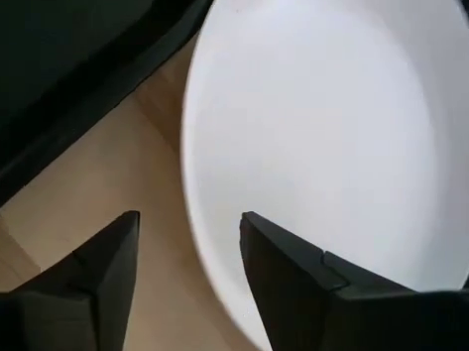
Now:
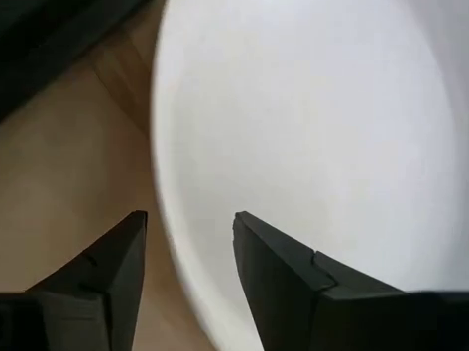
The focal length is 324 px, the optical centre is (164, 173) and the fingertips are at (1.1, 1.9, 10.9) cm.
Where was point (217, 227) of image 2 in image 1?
[229, 222]
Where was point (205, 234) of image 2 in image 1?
[220, 226]
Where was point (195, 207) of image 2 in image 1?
[211, 204]
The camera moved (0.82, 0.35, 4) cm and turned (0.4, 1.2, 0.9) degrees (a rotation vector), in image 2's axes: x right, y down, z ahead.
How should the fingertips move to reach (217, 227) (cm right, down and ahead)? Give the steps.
In image 1: (229, 222)
Lens distortion: small
With the camera's turn undone = (229, 222) rotated by (-0.4, -1.2, -0.9) degrees = (223, 223)
Disparity in x = 223 − 217 = 6 px, too small to triangulate
Estimated depth ≈ 13.4 cm
Right of the camera = (x − centre x) × depth ÷ focal length = (217 − 164) × 13.4 ÷ 324 = 2.2 cm
Down from the camera = (y − centre y) × depth ÷ focal length = (227 − 173) × 13.4 ÷ 324 = 2.2 cm
From the fingertips = (right, down, depth) − fingertips = (2.2, 2.2, 13.4) − (1.1, 1.9, 10.9) = (1.1, 0.3, 2.5) cm
Would the fingertips close on that exact spot? no
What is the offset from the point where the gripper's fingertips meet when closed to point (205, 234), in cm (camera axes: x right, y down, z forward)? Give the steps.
In image 1: (220, 226)
Lens distortion: small
With the camera's turn undone = (220, 226) rotated by (-0.4, -1.2, -0.9) degrees = (214, 227)
Disparity in x = 214 − 205 = 9 px, too small to triangulate
Estimated depth ≈ 13.2 cm
Right of the camera = (x − centre x) × depth ÷ focal length = (205 − 164) × 13.2 ÷ 324 = 1.7 cm
Down from the camera = (y − centre y) × depth ÷ focal length = (234 − 173) × 13.2 ÷ 324 = 2.5 cm
From the fingertips = (right, down, depth) − fingertips = (1.7, 2.5, 13.2) − (1.1, 1.9, 10.9) = (0.6, 0.6, 2.3) cm
Would the fingertips close on that exact spot? no
